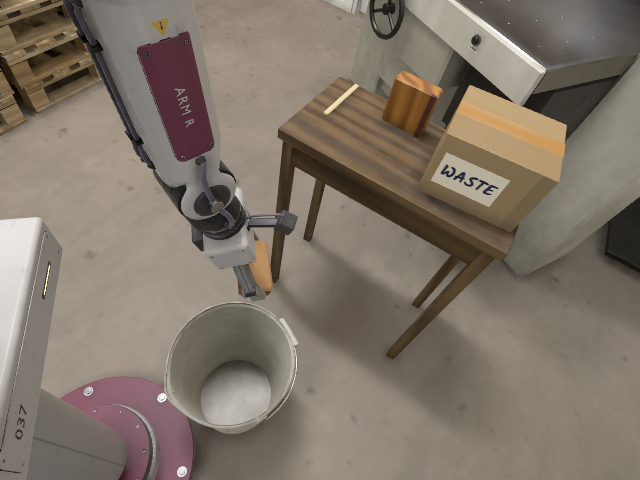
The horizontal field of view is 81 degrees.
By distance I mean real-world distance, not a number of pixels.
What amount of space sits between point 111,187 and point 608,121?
6.149ft

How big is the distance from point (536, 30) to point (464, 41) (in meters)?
0.196

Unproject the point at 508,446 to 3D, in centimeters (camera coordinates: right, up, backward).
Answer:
(63.9, -70.0, -127.5)

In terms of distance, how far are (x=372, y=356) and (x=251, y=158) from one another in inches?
43.11

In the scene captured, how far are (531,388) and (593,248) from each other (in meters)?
0.904

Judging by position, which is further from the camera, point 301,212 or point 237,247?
point 301,212

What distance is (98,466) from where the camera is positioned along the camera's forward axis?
31.54 inches

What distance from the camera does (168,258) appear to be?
147.5 centimetres

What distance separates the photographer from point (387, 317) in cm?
148.0

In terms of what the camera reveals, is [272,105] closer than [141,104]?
No

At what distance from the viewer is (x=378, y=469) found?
1.174m

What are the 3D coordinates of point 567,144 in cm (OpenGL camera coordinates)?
(87.4, 33.7, -132.9)

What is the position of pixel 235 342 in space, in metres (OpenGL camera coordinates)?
(-0.266, -0.323, -1.186)

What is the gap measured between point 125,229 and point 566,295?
1.917m

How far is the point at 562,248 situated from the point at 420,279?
0.618 meters

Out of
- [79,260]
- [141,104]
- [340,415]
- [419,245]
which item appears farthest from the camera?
[419,245]

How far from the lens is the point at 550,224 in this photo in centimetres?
147.6

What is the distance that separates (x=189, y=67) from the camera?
0.284 metres

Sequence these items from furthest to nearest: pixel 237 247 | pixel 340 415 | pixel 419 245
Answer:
pixel 419 245
pixel 340 415
pixel 237 247

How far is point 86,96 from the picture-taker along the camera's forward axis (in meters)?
1.923

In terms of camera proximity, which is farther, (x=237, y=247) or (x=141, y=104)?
(x=237, y=247)

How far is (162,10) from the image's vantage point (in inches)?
9.62

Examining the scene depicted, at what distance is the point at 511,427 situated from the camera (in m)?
1.313
